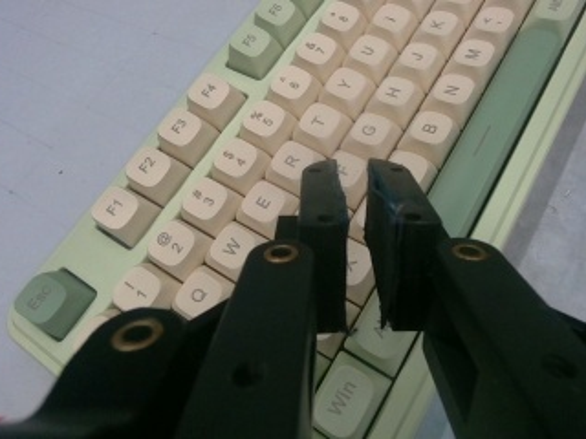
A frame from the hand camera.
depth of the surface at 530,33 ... 14.3 centimetres
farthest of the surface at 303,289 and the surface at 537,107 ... The surface at 537,107
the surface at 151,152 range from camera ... 15.4 centimetres
